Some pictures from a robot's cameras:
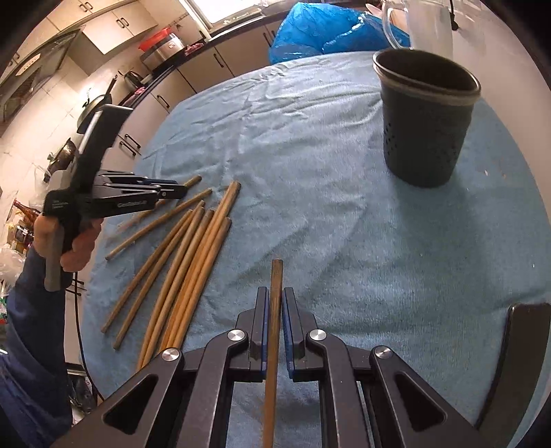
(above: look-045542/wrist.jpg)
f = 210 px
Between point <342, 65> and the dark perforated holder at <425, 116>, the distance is 304 mm.
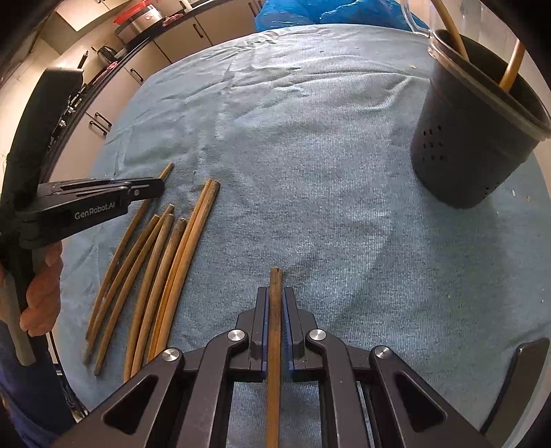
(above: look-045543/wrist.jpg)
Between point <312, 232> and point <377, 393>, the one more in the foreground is point <377, 393>.
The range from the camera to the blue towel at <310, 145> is 152 mm.
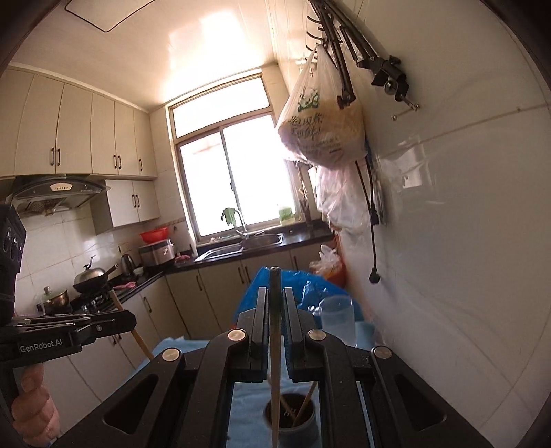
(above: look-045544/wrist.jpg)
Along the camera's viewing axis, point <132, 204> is 1676 mm out.
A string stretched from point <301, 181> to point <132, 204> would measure 1621 mm.
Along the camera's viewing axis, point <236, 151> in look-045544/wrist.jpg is 2022 mm out.
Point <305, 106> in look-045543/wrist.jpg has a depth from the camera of 165 mm.
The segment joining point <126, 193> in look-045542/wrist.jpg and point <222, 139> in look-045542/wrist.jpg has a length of 169 mm.
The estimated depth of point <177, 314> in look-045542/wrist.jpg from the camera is 183 mm.
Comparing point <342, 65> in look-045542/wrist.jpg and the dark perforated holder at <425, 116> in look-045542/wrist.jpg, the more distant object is point <342, 65> in look-045542/wrist.jpg.
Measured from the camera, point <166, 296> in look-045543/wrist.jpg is 148 mm away.
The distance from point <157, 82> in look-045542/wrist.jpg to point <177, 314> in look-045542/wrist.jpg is 1491 mm.
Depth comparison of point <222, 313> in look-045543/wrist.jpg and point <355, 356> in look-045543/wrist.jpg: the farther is point <222, 313> in look-045543/wrist.jpg.
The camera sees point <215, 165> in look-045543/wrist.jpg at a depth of 173 mm.
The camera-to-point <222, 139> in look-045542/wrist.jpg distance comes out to 282 mm.
